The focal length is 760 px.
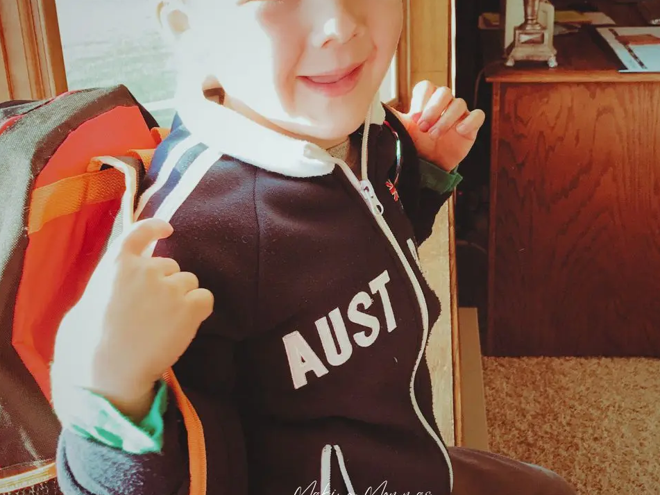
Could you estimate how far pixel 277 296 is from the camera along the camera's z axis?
618 millimetres

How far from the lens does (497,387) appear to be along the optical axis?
1717 mm

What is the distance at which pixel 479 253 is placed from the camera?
91.3 inches

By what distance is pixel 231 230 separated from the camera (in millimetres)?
592

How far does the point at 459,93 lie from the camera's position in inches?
96.5

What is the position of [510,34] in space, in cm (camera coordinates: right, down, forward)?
(41, -48, 170)

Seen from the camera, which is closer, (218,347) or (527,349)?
(218,347)

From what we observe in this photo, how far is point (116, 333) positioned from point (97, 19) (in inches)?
26.3

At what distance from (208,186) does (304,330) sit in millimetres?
145

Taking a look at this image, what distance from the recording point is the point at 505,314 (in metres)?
1.80

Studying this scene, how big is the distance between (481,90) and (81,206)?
80.0 inches

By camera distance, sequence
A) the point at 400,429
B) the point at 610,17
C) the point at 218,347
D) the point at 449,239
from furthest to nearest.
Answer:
the point at 610,17
the point at 449,239
the point at 400,429
the point at 218,347

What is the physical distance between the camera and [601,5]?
2394 mm

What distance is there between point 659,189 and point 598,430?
0.53 meters

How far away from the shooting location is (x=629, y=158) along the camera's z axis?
1599 mm

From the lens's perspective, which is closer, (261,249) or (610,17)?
(261,249)

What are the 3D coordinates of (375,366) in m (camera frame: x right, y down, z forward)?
(0.04, 0.11, 0.70)

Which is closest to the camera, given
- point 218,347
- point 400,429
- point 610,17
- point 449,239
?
point 218,347

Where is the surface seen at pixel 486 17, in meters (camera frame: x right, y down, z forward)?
(0.47, -0.69, 2.25)

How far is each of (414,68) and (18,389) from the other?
3.80ft

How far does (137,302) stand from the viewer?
49 cm

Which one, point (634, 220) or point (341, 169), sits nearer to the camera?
point (341, 169)

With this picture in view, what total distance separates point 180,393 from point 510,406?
1246 mm
